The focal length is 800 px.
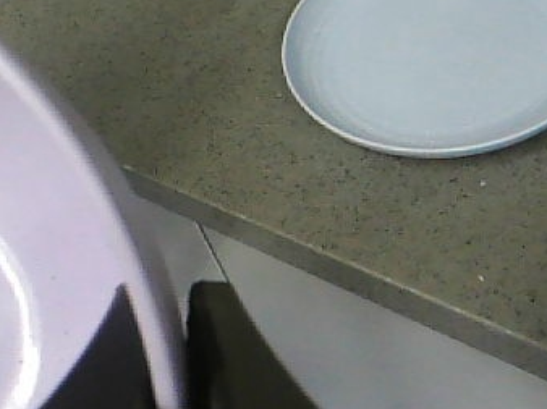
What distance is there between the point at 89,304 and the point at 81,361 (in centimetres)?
4.6

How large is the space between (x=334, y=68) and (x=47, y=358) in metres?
0.47

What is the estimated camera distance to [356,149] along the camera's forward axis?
21.87 inches

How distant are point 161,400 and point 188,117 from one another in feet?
1.73

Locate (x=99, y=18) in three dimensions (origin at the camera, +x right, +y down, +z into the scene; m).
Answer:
(-0.157, -0.170, 0.706)

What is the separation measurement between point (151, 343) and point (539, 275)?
1.362 feet

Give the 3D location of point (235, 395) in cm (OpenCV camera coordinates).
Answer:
(-0.4, 2.0, 8.6)

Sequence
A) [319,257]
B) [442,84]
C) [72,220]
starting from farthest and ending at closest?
1. [442,84]
2. [319,257]
3. [72,220]

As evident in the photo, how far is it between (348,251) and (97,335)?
0.42 metres

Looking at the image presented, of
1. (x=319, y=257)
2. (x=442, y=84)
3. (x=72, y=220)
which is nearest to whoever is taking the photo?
(x=72, y=220)

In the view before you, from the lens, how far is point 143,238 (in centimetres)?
10.6

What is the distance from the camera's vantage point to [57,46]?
699 mm

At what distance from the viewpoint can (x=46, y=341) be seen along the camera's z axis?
0.480 feet

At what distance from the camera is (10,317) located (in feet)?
0.48

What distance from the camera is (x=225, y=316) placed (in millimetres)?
105

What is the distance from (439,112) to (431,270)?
11.6 cm

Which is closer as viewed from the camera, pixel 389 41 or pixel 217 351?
pixel 217 351

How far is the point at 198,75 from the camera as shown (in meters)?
0.63

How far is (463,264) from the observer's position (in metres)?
0.49

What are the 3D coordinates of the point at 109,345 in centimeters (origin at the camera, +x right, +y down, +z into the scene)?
(-1.9, 1.7, 9.5)

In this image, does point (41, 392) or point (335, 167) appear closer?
point (41, 392)

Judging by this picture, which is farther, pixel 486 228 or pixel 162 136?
pixel 162 136

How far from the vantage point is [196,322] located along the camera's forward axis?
0.337ft
